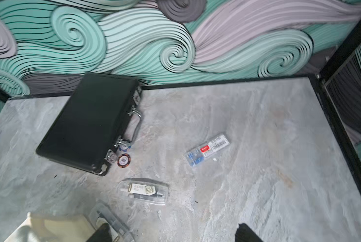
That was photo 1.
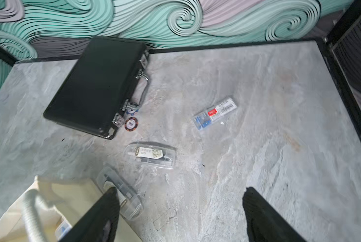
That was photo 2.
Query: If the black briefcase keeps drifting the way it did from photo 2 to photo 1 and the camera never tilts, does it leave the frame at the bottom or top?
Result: Bottom
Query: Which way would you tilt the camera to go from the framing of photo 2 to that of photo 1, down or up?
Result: Up
